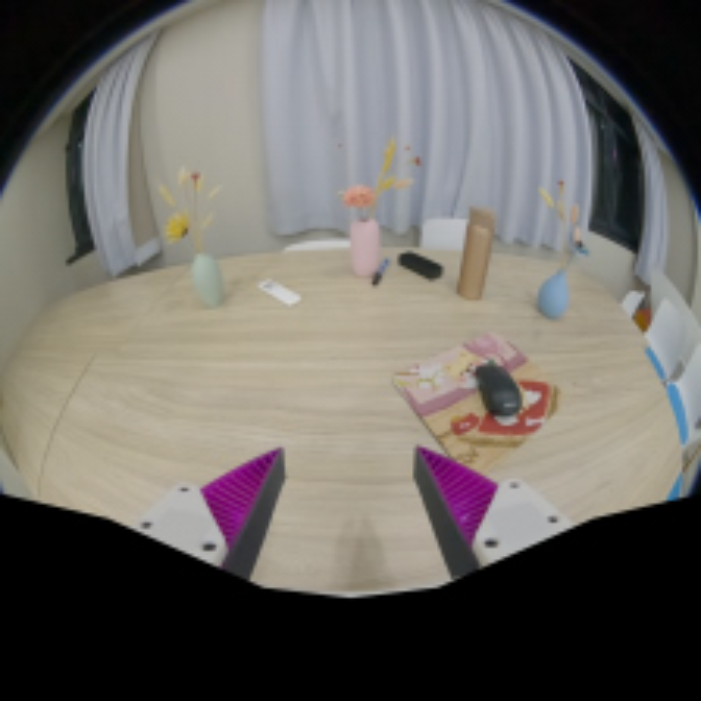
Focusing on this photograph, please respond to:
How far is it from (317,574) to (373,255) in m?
0.63

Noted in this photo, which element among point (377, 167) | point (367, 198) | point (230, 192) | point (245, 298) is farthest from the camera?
point (230, 192)

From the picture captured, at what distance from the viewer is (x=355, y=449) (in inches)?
13.15

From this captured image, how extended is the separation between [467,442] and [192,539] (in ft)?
1.13

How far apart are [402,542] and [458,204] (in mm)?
1269

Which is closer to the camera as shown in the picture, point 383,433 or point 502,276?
point 383,433

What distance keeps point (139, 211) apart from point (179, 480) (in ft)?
4.38

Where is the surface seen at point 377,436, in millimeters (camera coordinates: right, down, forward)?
(34, 114, 347)

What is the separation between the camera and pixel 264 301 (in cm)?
60.2

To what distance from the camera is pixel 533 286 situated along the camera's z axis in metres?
0.66

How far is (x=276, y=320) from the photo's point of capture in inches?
21.47

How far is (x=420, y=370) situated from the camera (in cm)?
42.9

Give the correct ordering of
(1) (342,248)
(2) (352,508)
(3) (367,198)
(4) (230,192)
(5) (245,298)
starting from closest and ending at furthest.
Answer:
1. (2) (352,508)
2. (3) (367,198)
3. (5) (245,298)
4. (1) (342,248)
5. (4) (230,192)

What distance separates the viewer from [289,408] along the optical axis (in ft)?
1.26

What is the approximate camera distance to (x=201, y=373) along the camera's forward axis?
1.428ft

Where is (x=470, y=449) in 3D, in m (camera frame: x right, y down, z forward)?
(0.158, 0.131, 0.319)

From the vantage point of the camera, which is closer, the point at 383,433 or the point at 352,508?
the point at 352,508

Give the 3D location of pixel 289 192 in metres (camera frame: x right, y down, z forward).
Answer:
(-0.260, -0.665, 1.005)

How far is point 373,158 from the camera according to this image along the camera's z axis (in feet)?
3.07

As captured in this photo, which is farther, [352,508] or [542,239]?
[542,239]

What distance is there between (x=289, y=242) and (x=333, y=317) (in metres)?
0.86

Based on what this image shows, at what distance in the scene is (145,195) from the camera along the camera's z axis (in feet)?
2.97

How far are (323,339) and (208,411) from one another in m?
0.24
